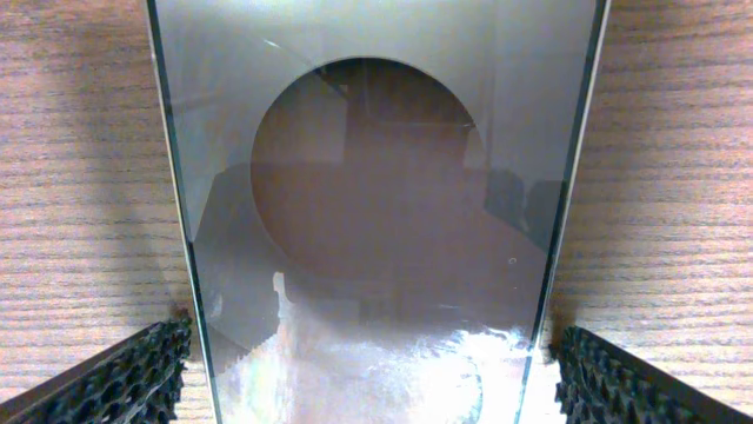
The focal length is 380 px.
[request] what correction lines the end effector up with the glossy phone located at (x=377, y=177)? horizontal and vertical
Answer in a sentence.
[reply] Shift it 0.000 m to the right and 0.044 m up.
